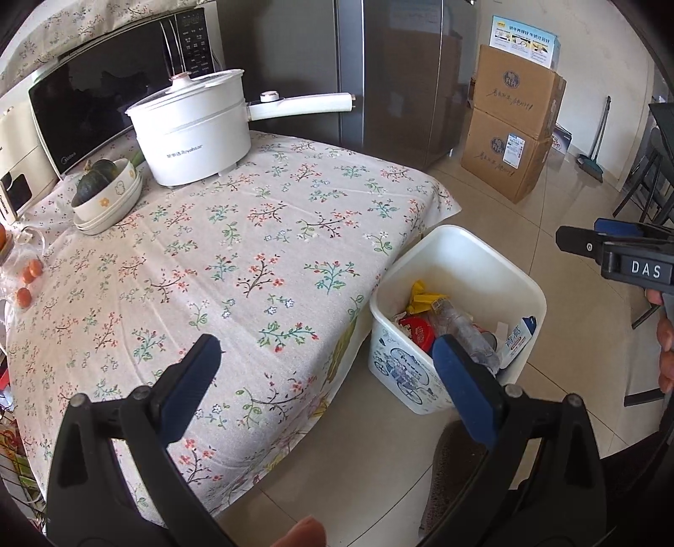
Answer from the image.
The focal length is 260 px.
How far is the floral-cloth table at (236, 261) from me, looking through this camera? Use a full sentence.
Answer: From the viewpoint of this photo, the floral-cloth table at (236, 261) is 29.1 cm away.
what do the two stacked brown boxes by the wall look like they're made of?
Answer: They look like they're made of cardboard.
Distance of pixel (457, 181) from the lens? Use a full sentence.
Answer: Judging by eye, pixel (457, 181) is 93.6 cm from the camera.
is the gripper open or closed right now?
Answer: The gripper is open, with its two fingers spread well apart.
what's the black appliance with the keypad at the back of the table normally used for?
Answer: It looks like a microwave, which is normally used for heating up food.
